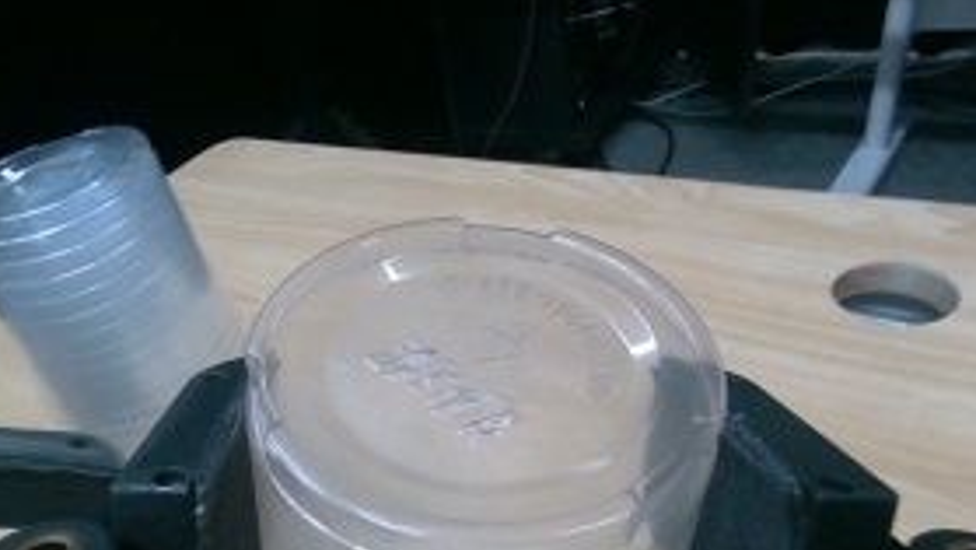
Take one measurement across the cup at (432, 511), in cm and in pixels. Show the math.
Real span ≈ 4.5 cm
Edge pixels: (260, 511), (697, 511)
Span in the image = 697 − 260 = 437 px
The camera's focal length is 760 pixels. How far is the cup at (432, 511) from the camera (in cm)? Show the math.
Distance from the camera = focal length × real span / span in the image = 760 × 4.5 / 437 = 7.8 cm
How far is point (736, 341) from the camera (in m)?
0.35
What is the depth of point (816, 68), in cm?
181.9
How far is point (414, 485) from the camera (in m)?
0.07
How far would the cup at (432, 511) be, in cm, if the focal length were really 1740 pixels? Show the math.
Distance from the camera = focal length × real span / span in the image = 1740 × 4.5 / 437 = 17.9 cm
